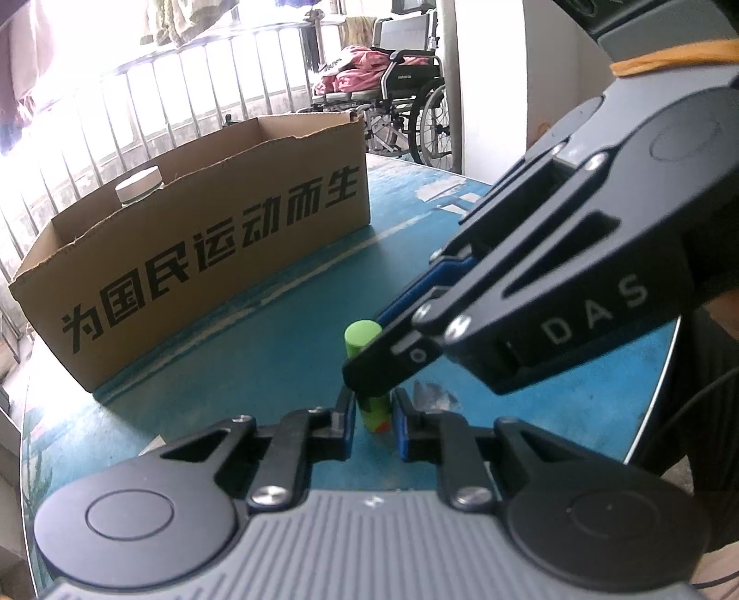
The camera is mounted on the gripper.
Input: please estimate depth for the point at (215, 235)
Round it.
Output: 23 centimeters
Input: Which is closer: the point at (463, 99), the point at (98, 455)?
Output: the point at (98, 455)
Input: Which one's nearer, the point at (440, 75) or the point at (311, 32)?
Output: the point at (440, 75)
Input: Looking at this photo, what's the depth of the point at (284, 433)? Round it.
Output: 9 centimeters
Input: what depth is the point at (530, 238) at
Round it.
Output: 7 centimeters
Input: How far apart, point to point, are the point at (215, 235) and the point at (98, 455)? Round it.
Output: 19 centimeters
